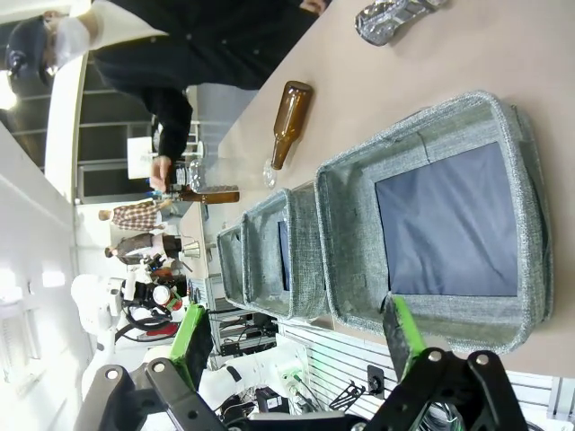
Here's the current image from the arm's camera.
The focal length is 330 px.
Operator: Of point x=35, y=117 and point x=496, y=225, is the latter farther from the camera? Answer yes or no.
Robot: no
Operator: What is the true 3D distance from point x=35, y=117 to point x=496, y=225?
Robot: 17.9 ft
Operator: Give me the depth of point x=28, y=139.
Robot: 11.8 ft
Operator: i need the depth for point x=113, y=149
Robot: 16.1 ft
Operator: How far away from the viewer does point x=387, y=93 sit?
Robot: 1.4 ft
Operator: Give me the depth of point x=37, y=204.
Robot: 10.6 ft
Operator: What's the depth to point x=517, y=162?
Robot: 0.7 ft
